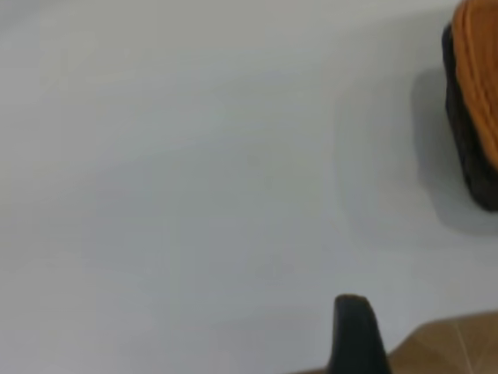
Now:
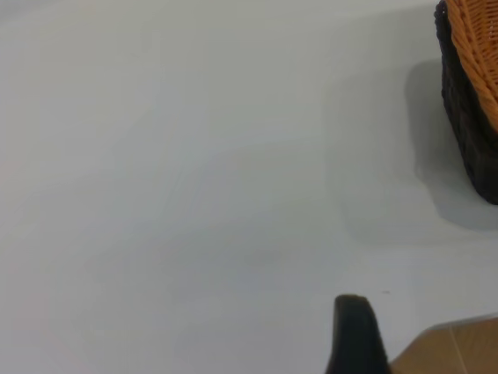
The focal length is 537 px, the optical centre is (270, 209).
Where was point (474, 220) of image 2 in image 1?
[470, 226]
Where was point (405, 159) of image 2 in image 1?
[409, 167]
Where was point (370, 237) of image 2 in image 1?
[375, 240]
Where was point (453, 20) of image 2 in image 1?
[458, 55]
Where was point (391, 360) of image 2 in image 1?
[389, 352]
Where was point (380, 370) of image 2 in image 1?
on the gripper
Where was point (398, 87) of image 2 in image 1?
[405, 94]
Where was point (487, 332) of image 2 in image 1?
hidden
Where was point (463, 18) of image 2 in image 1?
[467, 52]
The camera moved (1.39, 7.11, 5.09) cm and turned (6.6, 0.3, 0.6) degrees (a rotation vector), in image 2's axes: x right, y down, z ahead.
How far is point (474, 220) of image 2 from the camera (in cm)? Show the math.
Same point in image 1: (470, 226)
Lens distortion: small
Without the rotation = (470, 226) rotated by (-6.6, -0.3, -0.6) degrees = (469, 286)
Disparity in y = 286 - 220 = 66 px
Pixels from centre = 286 - 209 = 77 px
Depth = (focal length × move down - pixels from centre × move ahead) / disparity = (537 × 7.11 - 77 × 5.09) / 66 = (3818.07 - 391.93) / 66 = 3426.14 / 66 = 51.9 cm
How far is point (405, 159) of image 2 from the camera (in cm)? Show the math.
Same point in image 1: (409, 167)
Lens distortion: small
Without the rotation = (409, 167) rotated by (-6.6, -0.3, -0.6) degrees = (406, 228)
Disparity in y = 228 - 159 = 69 px
Pixels from centre = 228 - 209 = 19 px
Depth = (focal length × move down - pixels from centre × move ahead) / disparity = (537 × 7.11 - 19 × 5.09) / 69 = (3818.07 - 96.71) / 69 = 3721.36 / 69 = 53.9 cm
